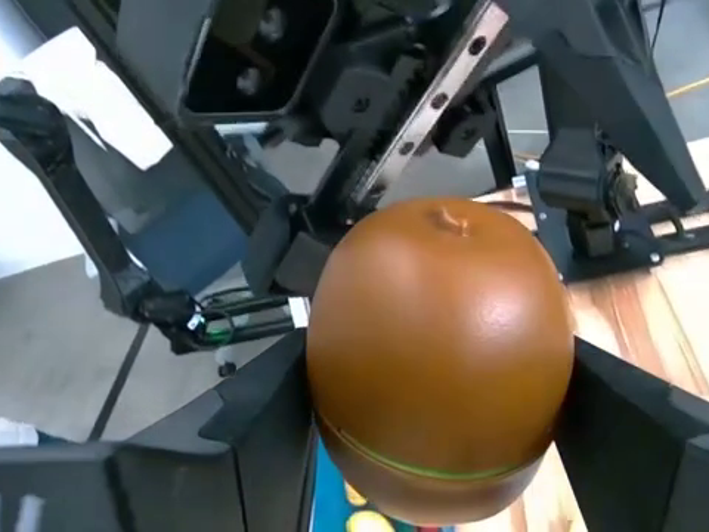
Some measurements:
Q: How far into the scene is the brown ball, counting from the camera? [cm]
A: 7.2 cm
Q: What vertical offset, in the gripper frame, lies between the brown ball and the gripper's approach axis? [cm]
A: Up 2.0 cm
